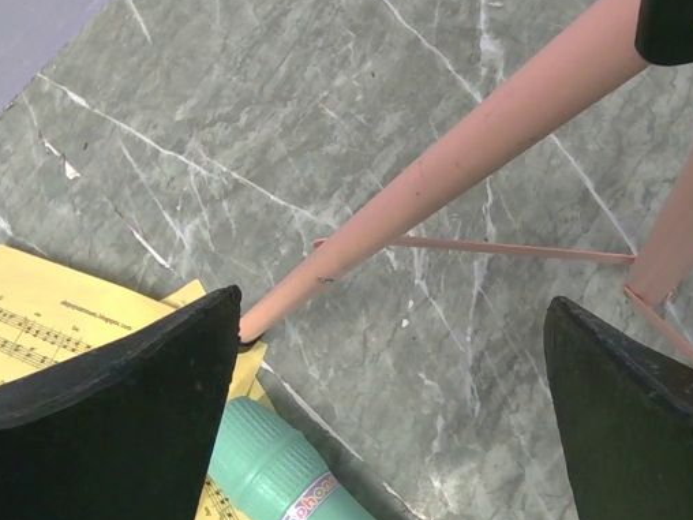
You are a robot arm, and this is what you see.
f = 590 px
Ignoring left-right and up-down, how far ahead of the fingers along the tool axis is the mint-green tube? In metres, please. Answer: 0.007 m.
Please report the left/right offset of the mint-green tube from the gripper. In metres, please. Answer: 0.062 m left.
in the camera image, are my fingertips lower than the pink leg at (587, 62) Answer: Yes.
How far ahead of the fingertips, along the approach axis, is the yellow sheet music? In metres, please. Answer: 0.105 m.
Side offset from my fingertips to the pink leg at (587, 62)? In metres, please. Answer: 0.033 m right.
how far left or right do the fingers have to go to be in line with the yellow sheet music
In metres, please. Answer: 0.227 m left.
